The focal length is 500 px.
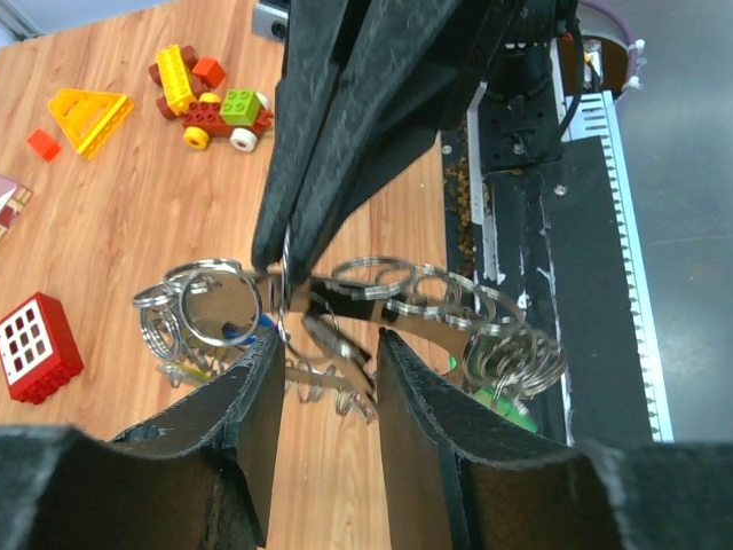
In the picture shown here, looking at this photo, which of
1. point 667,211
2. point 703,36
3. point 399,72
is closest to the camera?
point 399,72

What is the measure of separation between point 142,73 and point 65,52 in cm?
17.7

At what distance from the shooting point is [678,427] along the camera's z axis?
1.151ft

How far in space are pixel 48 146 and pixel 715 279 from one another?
2.432ft

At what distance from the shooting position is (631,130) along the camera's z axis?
0.446 metres

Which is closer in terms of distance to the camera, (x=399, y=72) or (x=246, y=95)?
(x=399, y=72)

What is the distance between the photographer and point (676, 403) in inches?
14.03

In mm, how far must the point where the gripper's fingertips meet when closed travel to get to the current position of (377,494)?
276

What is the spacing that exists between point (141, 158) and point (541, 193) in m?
0.454

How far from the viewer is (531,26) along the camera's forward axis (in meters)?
0.381

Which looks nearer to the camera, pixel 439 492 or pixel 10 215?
pixel 439 492

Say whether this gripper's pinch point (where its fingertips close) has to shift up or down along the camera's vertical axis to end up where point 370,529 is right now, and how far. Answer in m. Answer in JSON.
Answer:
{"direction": "down", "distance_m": 0.173}

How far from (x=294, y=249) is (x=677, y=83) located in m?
0.474

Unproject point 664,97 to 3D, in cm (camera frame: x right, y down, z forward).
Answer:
(26.2, -15.6, 45.1)

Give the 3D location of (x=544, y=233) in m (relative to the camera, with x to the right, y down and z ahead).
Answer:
(0.149, -0.035, 0.427)

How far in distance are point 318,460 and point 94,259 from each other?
34.8 cm

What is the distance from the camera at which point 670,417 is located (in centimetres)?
35.4

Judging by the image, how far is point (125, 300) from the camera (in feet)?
1.665

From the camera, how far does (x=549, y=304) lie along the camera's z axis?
40.4 cm

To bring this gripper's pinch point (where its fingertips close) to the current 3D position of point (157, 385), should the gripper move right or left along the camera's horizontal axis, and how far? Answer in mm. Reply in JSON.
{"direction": "left", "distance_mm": 189}

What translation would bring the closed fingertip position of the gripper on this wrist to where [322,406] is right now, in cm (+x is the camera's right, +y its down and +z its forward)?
(-2.7, 9.2, 26.7)

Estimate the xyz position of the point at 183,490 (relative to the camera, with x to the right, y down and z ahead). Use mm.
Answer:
(-17, 21, 46)

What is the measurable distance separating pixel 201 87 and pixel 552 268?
447 mm

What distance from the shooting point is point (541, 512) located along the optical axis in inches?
1.69

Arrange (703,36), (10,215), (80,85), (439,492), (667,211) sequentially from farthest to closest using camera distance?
1. (80,85)
2. (10,215)
3. (703,36)
4. (667,211)
5. (439,492)

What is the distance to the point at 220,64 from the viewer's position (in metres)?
0.615
